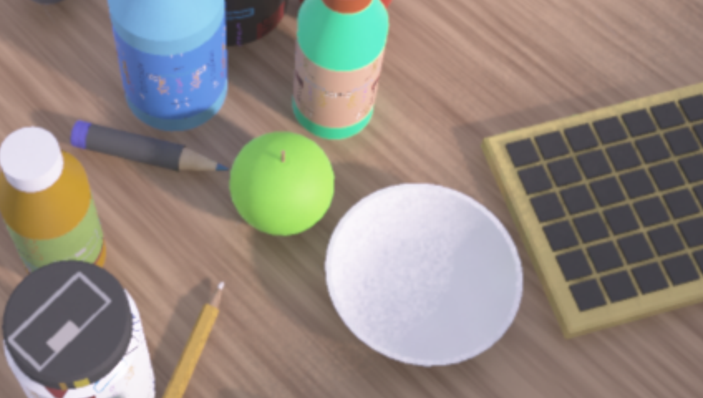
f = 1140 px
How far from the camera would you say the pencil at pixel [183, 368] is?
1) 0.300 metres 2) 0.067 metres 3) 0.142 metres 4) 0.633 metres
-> 4) 0.633 metres
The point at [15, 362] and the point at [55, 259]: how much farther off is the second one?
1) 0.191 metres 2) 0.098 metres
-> 2) 0.098 metres
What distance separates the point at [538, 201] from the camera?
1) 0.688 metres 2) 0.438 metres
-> 1) 0.688 metres
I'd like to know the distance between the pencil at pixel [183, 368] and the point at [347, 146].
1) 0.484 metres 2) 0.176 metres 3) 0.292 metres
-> 2) 0.176 metres
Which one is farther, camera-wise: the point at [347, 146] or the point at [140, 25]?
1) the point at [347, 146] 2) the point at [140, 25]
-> 1) the point at [347, 146]
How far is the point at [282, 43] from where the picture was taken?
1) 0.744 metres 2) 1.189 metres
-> 1) 0.744 metres
